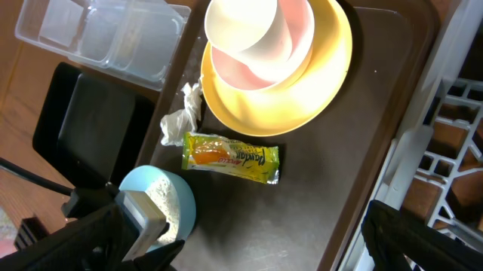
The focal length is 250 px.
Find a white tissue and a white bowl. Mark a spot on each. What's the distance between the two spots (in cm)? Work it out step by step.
White tissue: at (181, 113), depth ≈ 33.1 cm
White bowl: at (287, 49), depth ≈ 24.5 cm
Difference in the image plane ≈ 13.9 cm
Depth difference = 33.1 - 24.5 = 8.6 cm
Straight-line distance = √(difference in the image plane² + depth difference²) = √(13.9² + 8.6²) = 16.3 cm
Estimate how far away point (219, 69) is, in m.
0.276
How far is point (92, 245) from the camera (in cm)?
7.6
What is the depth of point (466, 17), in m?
0.139
